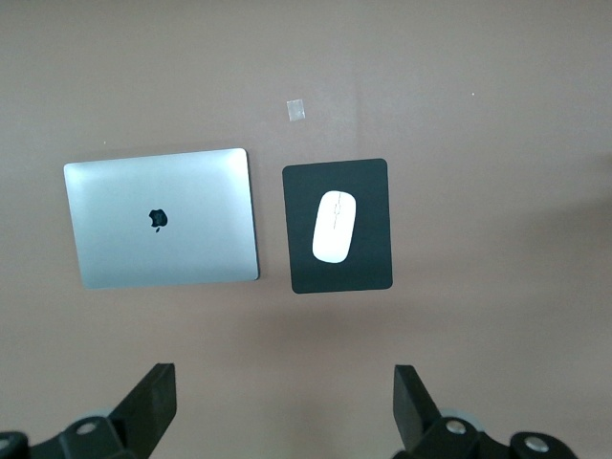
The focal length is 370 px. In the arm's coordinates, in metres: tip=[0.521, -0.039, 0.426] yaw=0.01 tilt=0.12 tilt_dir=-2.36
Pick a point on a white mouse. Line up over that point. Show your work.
White mouse: pixel (335, 224)
Where the gripper would land: (325, 226)
Offset right in the picture ≈ 0.015 m
Offset up in the picture ≈ 0.004 m
Picture right, in the arm's axes = (cos(yaw), sin(yaw)) = (cos(0.01), sin(0.01)) = (1.000, 0.010)
Picture up, in the arm's axes = (-sin(yaw), cos(yaw)) = (-0.010, 1.000)
Move = offset right × picture right + offset up × picture up = 0.015 × (1.000, 0.010) + 0.004 × (-0.010, 1.000) = (0.015, 0.004) m
Target = tip + move = (0.521, -0.039) + (0.015, 0.004) = (0.536, -0.035) m
Length of the move = √(0.015² + 0.004²) = 0.016 m
Lined up before moving (within 0.02 m)? 0.016 < 0.02, so yes
